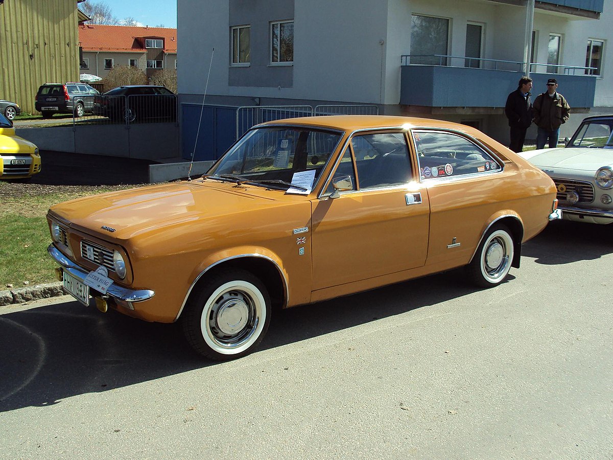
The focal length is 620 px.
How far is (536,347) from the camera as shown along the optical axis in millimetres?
4816

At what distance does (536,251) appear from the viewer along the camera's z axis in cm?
797

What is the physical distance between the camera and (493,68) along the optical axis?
18.8 meters

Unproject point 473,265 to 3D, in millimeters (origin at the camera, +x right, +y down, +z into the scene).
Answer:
(1644, 349, 6082)

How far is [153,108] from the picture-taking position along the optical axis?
22188 millimetres

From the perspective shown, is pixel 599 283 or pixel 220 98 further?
pixel 220 98

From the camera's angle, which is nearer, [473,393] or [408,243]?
[473,393]

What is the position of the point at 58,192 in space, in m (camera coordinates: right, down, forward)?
(-4.41, -0.66, 11.00)

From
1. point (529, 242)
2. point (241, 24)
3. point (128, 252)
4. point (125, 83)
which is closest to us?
point (128, 252)

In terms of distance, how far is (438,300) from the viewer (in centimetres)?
595

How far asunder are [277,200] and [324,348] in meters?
1.20

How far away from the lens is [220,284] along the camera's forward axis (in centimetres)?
430

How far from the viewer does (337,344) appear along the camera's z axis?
16.0 feet

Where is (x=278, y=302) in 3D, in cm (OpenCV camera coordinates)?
(-22, 56, 482)

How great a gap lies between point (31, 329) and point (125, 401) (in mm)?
1631

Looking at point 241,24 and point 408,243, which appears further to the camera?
point 241,24

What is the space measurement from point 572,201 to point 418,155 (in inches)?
142

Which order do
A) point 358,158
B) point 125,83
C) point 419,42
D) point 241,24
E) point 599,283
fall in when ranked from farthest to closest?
point 125,83 → point 241,24 → point 419,42 → point 599,283 → point 358,158

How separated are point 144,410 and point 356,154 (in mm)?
2585

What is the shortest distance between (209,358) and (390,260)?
1.73m

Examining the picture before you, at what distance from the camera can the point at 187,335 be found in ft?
14.1

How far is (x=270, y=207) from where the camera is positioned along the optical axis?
4551mm

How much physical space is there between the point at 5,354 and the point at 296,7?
15.8 m
